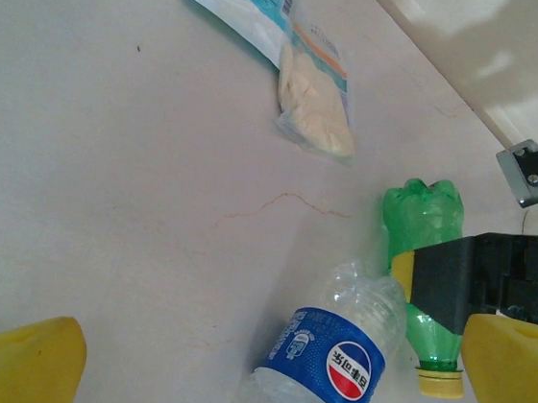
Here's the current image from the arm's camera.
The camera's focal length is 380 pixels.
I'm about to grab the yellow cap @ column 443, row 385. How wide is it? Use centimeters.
~1.7 cm.
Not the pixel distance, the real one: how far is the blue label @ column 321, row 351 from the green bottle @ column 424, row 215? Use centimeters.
~15.0 cm.
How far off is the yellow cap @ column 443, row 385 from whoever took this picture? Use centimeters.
~25.9 cm.
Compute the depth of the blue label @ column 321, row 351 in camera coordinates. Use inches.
~7.2 in.
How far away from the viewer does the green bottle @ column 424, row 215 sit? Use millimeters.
~285 mm.
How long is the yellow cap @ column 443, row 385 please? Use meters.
~0.029 m.
